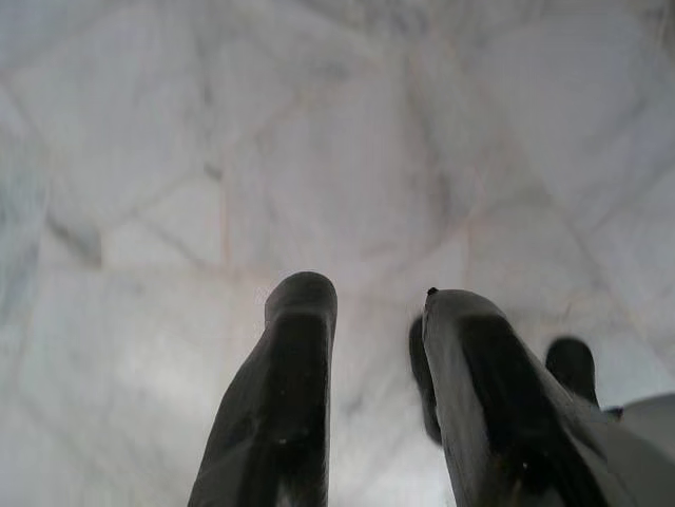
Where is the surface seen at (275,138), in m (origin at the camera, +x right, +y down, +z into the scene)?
(-0.102, -0.186, 0.706)

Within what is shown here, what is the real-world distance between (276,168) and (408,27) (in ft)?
1.07

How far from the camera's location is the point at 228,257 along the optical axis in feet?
2.28

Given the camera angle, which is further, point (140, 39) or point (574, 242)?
point (140, 39)

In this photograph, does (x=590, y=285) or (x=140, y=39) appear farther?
(x=140, y=39)

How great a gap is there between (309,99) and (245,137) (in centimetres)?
12.5

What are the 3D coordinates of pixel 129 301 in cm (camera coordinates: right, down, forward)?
(-34.4, 8.4, 70.1)

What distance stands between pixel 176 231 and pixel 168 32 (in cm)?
39.8

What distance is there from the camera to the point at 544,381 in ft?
0.22

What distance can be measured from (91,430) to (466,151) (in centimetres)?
76.2

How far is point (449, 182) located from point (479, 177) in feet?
0.16

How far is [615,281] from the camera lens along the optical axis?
26.31 inches

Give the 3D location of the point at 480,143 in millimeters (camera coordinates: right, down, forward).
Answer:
(234, -176, 692)

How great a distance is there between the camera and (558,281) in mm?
669

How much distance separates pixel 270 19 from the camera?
2.444 feet

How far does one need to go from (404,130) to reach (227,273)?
0.37m

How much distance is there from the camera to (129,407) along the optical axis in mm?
689

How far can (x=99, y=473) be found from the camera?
68.4cm

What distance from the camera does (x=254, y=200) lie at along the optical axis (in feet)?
2.29

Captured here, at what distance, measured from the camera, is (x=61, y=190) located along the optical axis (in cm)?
73.6
